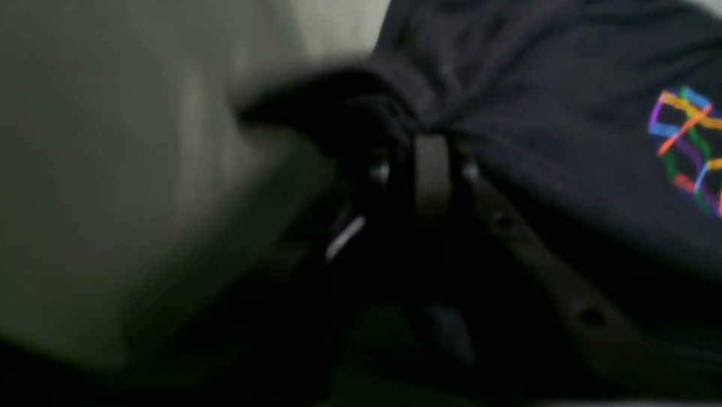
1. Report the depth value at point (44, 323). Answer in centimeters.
~22.8 cm
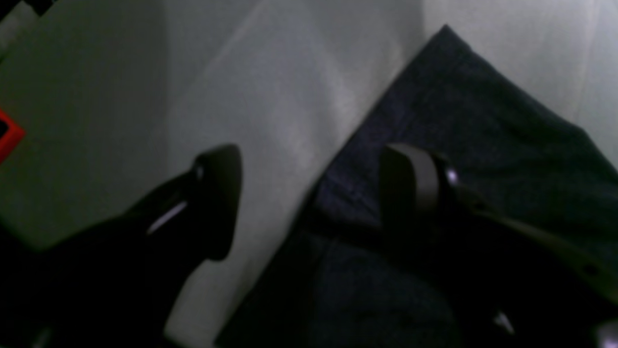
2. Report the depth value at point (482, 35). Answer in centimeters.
~21.8 cm
